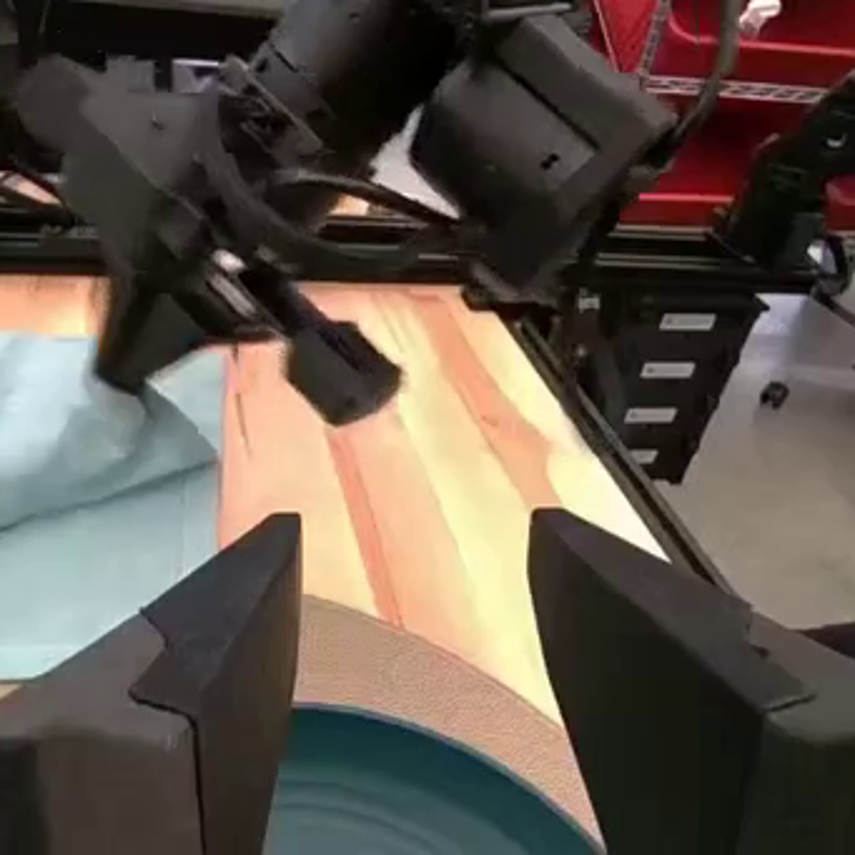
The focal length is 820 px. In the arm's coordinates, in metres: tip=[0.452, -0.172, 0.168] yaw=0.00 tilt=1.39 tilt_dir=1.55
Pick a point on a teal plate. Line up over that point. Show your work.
Teal plate: at (384, 791)
Where the gripper would land: below the image
Error right in the image ~ 0.019 m
Error up in the image ~ 0.065 m
Image right, in the arm's axes = (cos(yaw), sin(yaw)) = (cos(0.00), sin(0.00)) = (1.000, 0.000)
Image up, in the arm's axes = (-sin(yaw), cos(yaw)) = (0.000, 1.000)
Move = error right * image right + error up * image up = 0.019 * (1.000, 0.000) + 0.065 * (0.000, 1.000) = (0.019, 0.065) m
Goal = tip + move = (0.452, -0.172) + (0.019, 0.065) = (0.471, -0.107) m
Distance to move = sqrt(0.019**2 + 0.065**2) = 0.068 m
Lined up already (within 0.02 m)? 0.068 >= 0.02, so no
